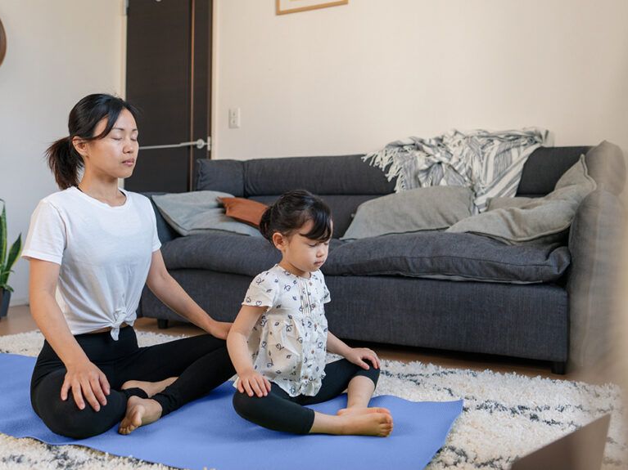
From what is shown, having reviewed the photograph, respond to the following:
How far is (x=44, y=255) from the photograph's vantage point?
1.38m

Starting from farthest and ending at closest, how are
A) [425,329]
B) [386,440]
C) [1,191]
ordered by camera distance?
[1,191]
[425,329]
[386,440]

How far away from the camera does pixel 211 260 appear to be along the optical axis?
2.65m

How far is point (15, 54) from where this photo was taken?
12.1ft

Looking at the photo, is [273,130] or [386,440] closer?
[386,440]

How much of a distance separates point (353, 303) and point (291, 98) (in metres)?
1.84

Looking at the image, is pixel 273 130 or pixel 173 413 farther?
pixel 273 130

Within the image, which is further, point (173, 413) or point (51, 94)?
point (51, 94)

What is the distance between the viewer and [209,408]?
5.03ft

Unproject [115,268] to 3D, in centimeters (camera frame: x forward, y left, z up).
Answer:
(151, 47, -8)

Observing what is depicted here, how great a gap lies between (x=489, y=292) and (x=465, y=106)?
145 centimetres

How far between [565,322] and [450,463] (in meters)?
0.96

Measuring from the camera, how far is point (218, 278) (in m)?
2.66

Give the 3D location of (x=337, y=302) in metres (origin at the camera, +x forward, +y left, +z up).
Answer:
(2.37, -0.09, -0.25)

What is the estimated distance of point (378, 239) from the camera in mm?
2422

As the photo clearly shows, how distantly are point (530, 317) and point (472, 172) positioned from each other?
3.32 feet

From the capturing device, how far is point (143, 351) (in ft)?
5.42

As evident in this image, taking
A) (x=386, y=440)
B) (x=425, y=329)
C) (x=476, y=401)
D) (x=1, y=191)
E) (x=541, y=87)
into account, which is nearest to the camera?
(x=386, y=440)

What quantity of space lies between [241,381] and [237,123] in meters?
2.91

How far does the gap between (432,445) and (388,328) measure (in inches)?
40.0

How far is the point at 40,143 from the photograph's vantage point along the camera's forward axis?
386cm

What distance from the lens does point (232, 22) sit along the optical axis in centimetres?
403

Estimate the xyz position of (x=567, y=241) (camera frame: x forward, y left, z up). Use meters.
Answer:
(2.21, -0.87, -0.02)
